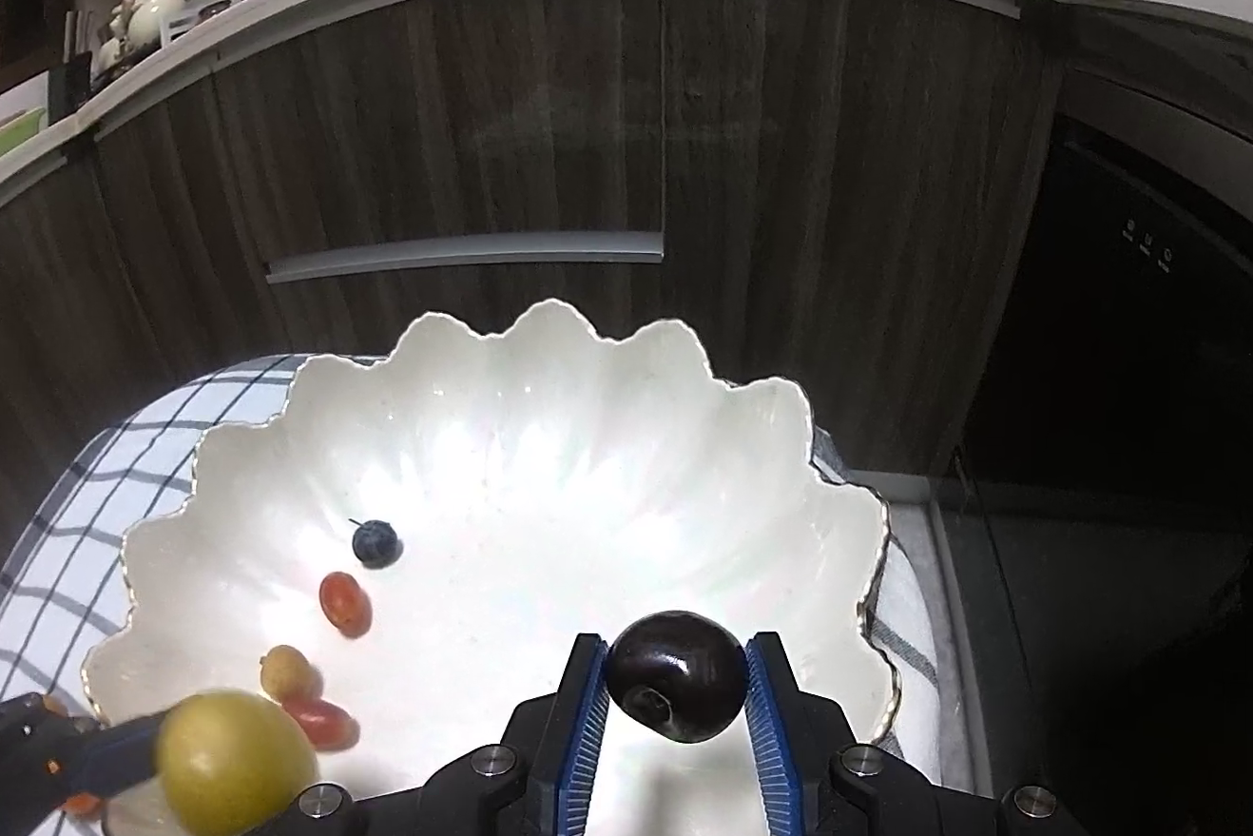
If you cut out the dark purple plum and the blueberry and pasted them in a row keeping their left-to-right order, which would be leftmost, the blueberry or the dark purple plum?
the blueberry

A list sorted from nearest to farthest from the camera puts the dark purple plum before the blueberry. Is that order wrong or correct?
correct

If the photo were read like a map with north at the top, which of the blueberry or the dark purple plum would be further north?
the blueberry

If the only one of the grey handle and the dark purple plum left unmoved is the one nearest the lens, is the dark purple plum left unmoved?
yes

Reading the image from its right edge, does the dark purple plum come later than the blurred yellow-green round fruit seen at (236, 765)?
no

